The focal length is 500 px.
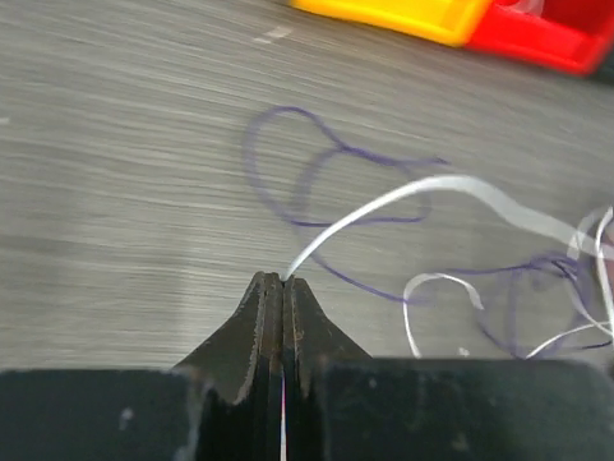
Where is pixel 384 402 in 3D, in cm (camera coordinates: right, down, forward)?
(0.5, 1.1, 3.3)

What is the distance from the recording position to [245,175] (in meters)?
0.287

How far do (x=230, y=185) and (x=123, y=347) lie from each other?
10.3cm

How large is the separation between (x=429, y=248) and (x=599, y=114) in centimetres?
22.1

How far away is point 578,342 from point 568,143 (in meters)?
0.158

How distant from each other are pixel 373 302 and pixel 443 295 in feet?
0.182

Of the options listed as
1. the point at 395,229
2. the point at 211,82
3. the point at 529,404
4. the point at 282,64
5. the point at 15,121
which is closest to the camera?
the point at 529,404

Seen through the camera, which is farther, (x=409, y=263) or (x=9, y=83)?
(x=409, y=263)

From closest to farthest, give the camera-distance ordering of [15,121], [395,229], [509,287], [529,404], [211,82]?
[529,404] < [15,121] < [211,82] < [395,229] < [509,287]

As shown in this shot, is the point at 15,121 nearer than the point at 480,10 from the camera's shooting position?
Yes

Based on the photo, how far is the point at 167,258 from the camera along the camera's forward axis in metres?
0.262

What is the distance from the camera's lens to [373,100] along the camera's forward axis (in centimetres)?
33.1

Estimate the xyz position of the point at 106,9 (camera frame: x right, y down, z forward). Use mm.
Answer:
(-107, -118, 263)

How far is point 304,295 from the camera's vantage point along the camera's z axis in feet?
0.406

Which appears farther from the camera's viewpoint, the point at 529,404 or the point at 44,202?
the point at 44,202

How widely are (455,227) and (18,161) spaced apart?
0.879 ft

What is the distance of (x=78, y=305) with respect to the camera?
0.241 meters

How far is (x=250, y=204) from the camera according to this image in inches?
11.26

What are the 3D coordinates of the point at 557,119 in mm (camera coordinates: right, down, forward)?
(201, -89, 406)

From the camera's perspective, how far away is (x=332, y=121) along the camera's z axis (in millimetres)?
316

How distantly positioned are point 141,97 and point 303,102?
97 mm

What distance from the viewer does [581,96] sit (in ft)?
1.386

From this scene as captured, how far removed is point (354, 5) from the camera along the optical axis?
0.958 ft
